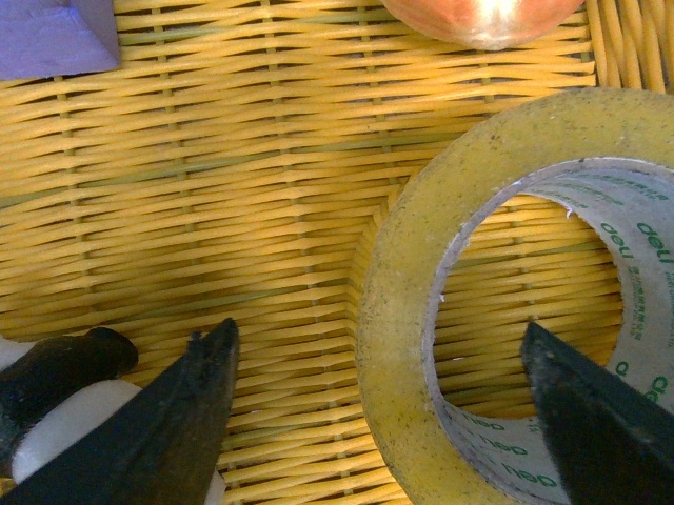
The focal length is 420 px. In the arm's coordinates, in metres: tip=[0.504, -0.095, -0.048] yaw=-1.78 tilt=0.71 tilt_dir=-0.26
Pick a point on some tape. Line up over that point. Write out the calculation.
Tape: pixel (586, 149)
Going straight down, the gripper lands at: (379, 334)
Offset right in the picture ~ 0.042 m
Offset up in the picture ~ 0.040 m
Picture right, in the arm's axes = (cos(yaw), sin(yaw)) = (cos(-1.78), sin(-1.78)) = (-0.208, -0.978)
Picture up, in the arm's axes = (-sin(yaw), cos(yaw)) = (0.978, -0.208)
Move = offset right * picture right + offset up * picture up = 0.042 * (-0.208, -0.978) + 0.040 * (0.978, -0.208) = (0.030, -0.049) m
Goal = tip + move = (0.504, -0.095) + (0.030, -0.049) = (0.534, -0.144) m
Distance to move = sqrt(0.030**2 + (-0.049)**2) = 0.057 m
Already lined up (within 0.02 m)? 0.057 >= 0.02, so no
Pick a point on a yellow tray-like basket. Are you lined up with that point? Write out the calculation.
Yellow tray-like basket: pixel (206, 181)
Going straight down, the gripper lands at: (379, 334)
Offset right in the picture ~ -0.052 m
Offset up in the picture ~ 0.047 m
Picture right, in the arm's axes = (cos(yaw), sin(yaw)) = (cos(-1.78), sin(-1.78)) = (-0.208, -0.978)
Picture up, in the arm's axes = (-sin(yaw), cos(yaw)) = (0.978, -0.208)
Move = offset right * picture right + offset up * picture up = -0.052 * (-0.208, -0.978) + 0.047 * (0.978, -0.208) = (0.057, 0.041) m
Goal = tip + move = (0.504, -0.095) + (0.057, 0.041) = (0.561, -0.054) m
Distance to move = sqrt(0.057**2 + 0.041**2) = 0.070 m
Lined up (within 0.02 m)? 0.070 >= 0.02, so no
